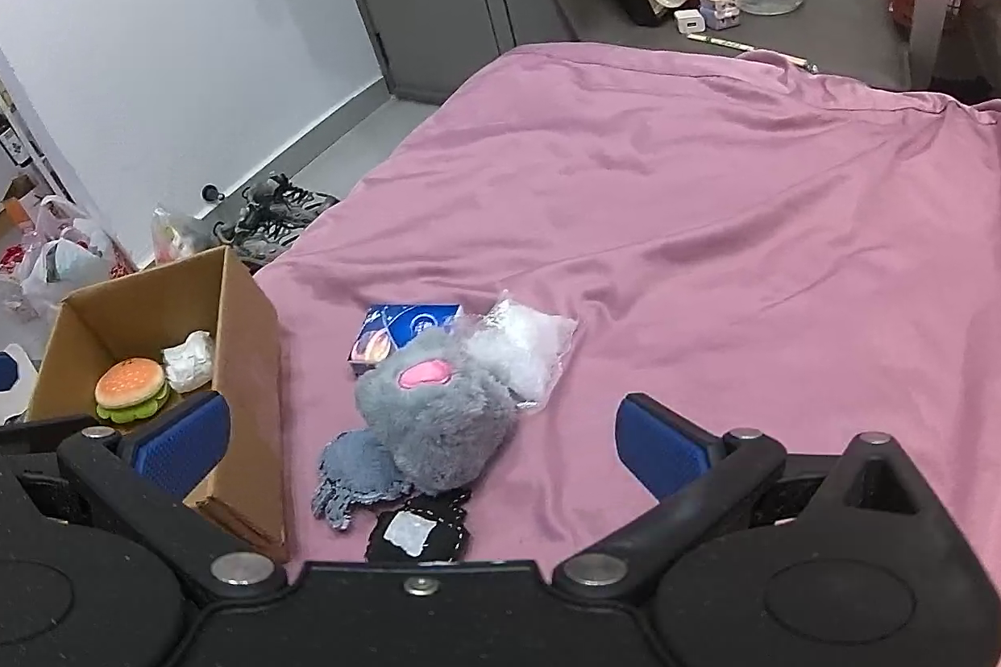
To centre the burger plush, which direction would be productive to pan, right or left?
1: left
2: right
1

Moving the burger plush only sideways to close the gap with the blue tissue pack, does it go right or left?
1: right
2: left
1

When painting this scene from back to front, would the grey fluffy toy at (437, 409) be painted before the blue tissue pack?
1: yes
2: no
2

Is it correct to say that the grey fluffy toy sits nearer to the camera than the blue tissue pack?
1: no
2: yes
2

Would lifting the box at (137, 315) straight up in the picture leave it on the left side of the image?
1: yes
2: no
1

